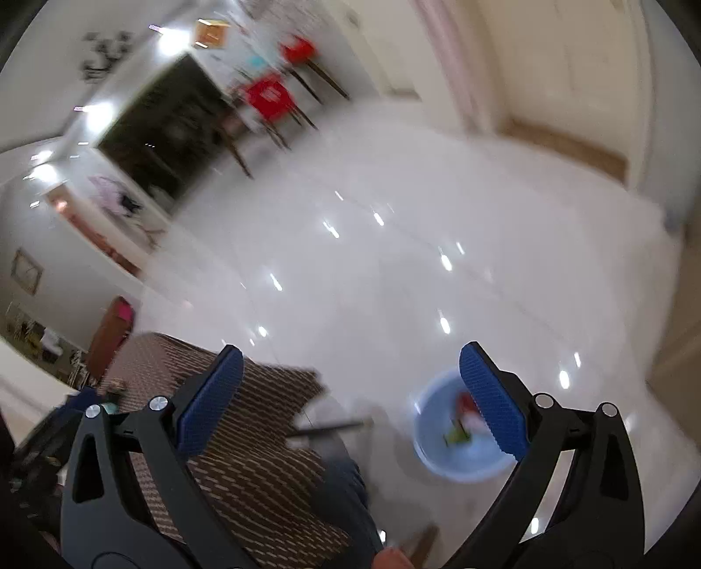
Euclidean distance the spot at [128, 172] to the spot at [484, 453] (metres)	5.3
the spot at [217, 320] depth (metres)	1.5
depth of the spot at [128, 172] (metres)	3.1
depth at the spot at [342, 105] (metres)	2.6
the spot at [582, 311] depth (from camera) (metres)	0.6
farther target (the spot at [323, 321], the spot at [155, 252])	spot at [155, 252]
